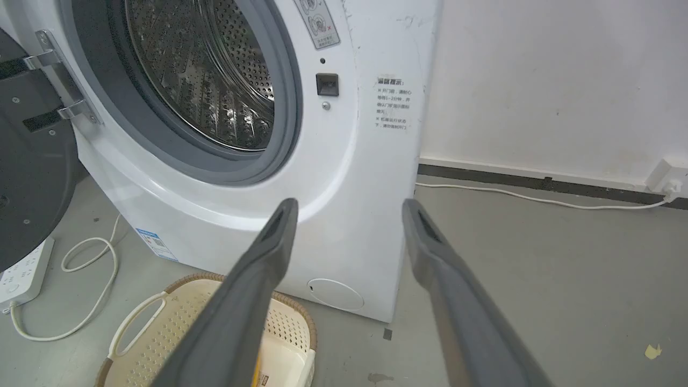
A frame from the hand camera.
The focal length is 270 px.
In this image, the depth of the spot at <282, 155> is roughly 13.9 in.
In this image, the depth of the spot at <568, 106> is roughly 24.4 in.
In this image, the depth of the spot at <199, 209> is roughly 18.8 in.
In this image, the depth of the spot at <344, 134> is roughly 12.2 in.
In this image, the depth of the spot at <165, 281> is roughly 26.2 in.
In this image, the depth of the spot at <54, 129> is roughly 15.1 in.
